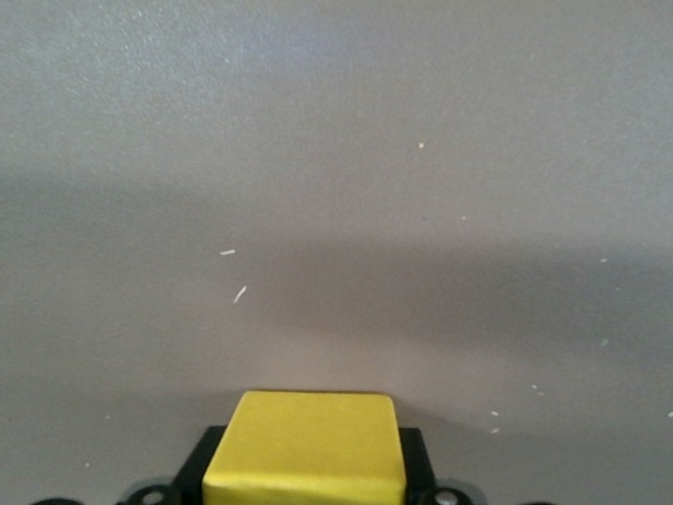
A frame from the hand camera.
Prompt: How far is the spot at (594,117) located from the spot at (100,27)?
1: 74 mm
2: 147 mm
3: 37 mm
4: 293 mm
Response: 2

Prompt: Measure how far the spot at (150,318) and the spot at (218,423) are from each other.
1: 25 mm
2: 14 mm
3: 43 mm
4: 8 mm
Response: 3

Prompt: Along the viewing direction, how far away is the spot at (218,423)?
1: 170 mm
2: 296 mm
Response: 1

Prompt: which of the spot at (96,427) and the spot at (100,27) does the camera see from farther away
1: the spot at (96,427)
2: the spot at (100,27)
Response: 1

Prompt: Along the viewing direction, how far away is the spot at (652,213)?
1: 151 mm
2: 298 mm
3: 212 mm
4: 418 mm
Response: 1

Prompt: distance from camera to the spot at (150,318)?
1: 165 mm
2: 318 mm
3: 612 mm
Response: 1

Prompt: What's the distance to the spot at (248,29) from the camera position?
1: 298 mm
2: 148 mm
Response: 2

